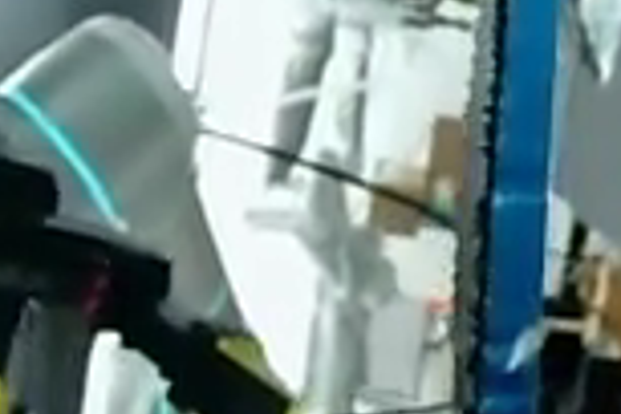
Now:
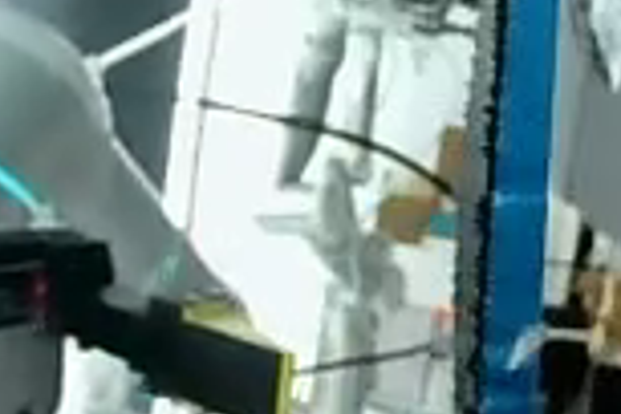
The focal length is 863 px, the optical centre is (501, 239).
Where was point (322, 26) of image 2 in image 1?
[310, 20]
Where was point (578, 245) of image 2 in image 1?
[571, 237]
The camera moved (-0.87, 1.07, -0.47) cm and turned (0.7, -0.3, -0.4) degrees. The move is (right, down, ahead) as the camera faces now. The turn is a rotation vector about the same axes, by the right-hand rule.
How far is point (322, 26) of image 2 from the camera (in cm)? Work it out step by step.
In image 1: (310, 20)
Lens distortion: too large to triangulate
Depth ≈ 163.5 cm
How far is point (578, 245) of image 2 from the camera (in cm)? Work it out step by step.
In image 1: (571, 237)
Lens distortion: small
Corrected for the turn = (571, 237) rotated by (-0.7, 0.3, 0.4) degrees = (576, 248)
Disparity in y = 248 − 245 = 3 px, too small to triangulate
Depth ≈ 514.2 cm
